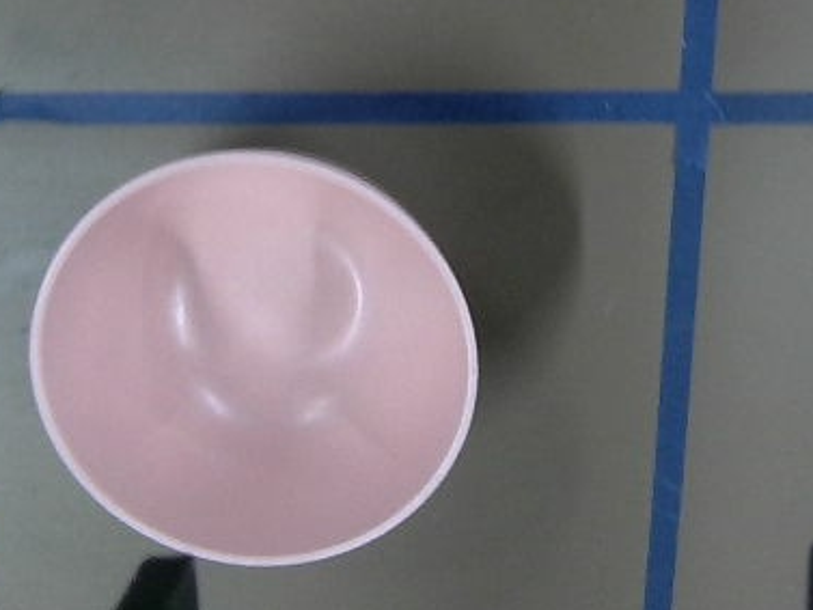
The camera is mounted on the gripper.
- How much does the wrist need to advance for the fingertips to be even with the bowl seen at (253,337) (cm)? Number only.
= 16.0
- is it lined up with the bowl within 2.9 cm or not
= no
